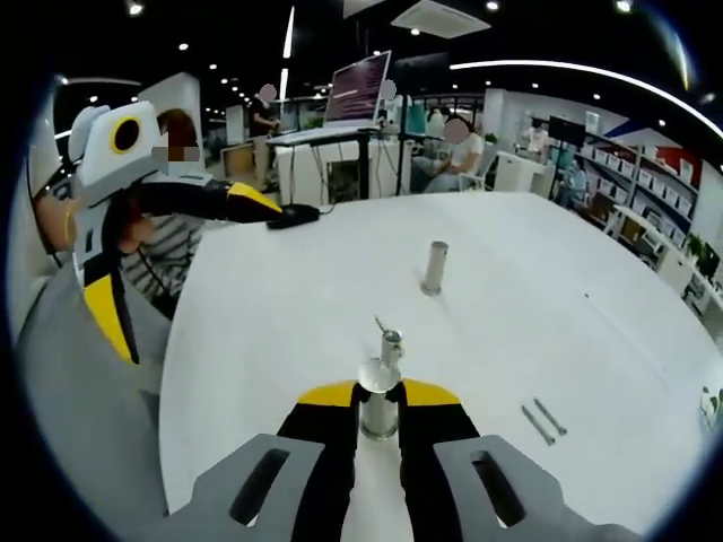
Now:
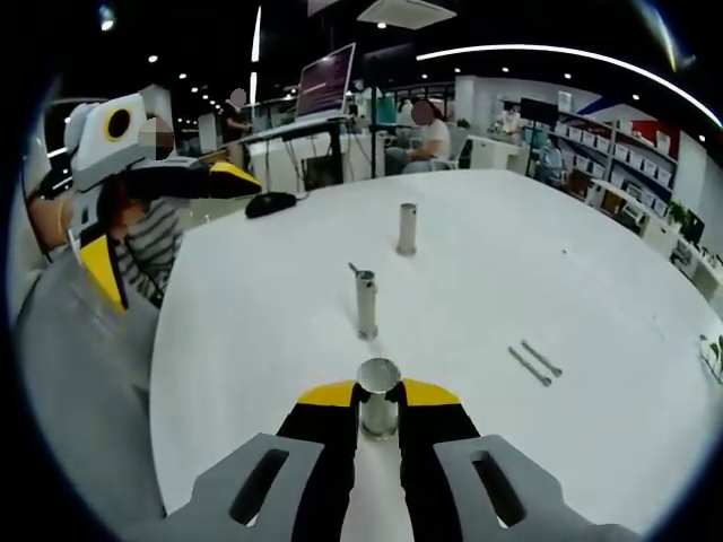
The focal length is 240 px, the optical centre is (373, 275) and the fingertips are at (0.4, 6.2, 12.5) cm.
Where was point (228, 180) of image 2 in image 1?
[246, 203]
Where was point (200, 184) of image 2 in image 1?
[217, 206]
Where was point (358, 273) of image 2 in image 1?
[385, 333]
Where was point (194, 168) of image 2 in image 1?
[211, 189]
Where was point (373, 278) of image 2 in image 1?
[399, 341]
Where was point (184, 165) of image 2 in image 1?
[200, 183]
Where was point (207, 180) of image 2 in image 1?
[224, 202]
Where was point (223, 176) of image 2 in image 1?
[240, 200]
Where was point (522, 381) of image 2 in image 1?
[530, 436]
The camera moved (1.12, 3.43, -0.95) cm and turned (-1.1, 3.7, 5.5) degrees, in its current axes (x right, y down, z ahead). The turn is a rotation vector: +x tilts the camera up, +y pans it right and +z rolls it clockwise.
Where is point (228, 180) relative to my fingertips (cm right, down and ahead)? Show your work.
Same point in image 1: (246, 203)
Lens distortion: too large to triangulate
Depth ≈ 15.0 cm
Right of the camera ≈ -11.2 cm
Down from the camera ≈ -7.4 cm
Offset = (right, down, depth) - fingertips = (-11.2, -7.4, 15.0) - (0.4, 6.2, 12.5) = (-11.6, -13.6, 2.5) cm
Between the fingers? no
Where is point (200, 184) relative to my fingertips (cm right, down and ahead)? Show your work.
Same point in image 1: (217, 206)
Lens distortion: too large to triangulate
Depth ≈ 14.3 cm
Right of the camera ≈ -13.7 cm
Down from the camera ≈ -7.2 cm
Offset = (right, down, depth) - fingertips = (-13.7, -7.2, 14.3) - (0.4, 6.2, 12.5) = (-14.1, -13.4, 1.8) cm
Between the fingers? no
